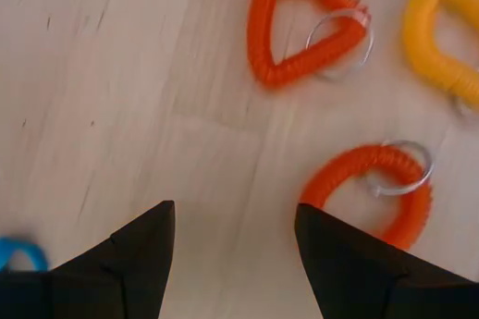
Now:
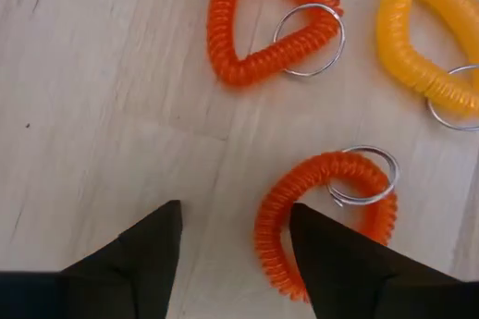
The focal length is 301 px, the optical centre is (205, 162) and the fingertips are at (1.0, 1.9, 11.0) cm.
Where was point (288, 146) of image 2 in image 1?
[322, 140]
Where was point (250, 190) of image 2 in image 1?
[287, 181]
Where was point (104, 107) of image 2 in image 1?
[156, 109]
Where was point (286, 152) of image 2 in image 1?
[320, 145]
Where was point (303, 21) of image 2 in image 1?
[334, 28]
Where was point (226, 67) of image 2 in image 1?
[264, 70]
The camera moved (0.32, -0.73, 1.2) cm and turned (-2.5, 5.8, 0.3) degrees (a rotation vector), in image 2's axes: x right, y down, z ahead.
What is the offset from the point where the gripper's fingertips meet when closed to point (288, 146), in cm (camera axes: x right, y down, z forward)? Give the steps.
Same point in image 1: (322, 140)
Lens distortion: small
Without the rotation = (322, 140) rotated by (2.5, -5.8, -0.3) degrees = (288, 127)
Disparity in y = 127 - 146 = -19 px
Pixels from centre = 127 - 162 = -35 px
Depth = (focal length * move down - pixels from centre * move ahead) / disparity = (301 * (-0.73) - (-35) * 1.2) / (-19) = (-219.73 - (-42)) / (-19) = -177.73 / (-19) = 9.4 cm
Right of the camera = (x - centre x) * depth / focal length = (288 - 205) * 9.4 / 301 = 2.6 cm
Down from the camera = (y - centre y) * depth / focal length = (146 - 162) * 9.4 / 301 = -0.5 cm
From the fingertips = (right, down, depth) - fingertips = (2.6, -0.5, 9.4) - (1.0, 1.9, 11.0) = (1.6, -2.4, -1.6) cm
Between the fingers? no
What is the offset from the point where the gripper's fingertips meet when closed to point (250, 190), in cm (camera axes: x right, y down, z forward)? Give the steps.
Same point in image 1: (287, 181)
Lens distortion: small
Without the rotation = (287, 181) rotated by (2.5, -5.8, -0.3) degrees = (255, 167)
Disparity in y = 167 - 190 = -23 px
Pixels from centre = 167 - 162 = 5 px
Depth = (focal length * move down - pixels from centre * move ahead) / disparity = (301 * (-0.73) - 5 * 1.2) / (-23) = (-219.73 - 6) / (-23) = -225.73 / (-23) = 9.8 cm
Right of the camera = (x - centre x) * depth / focal length = (250 - 205) * 9.8 / 301 = 1.5 cm
Down from the camera = (y - centre y) * depth / focal length = (190 - 162) * 9.8 / 301 = 0.9 cm
From the fingertips = (right, down, depth) - fingertips = (1.5, 0.9, 9.8) - (1.0, 1.9, 11.0) = (0.5, -1.0, -1.2) cm
Between the fingers? maybe
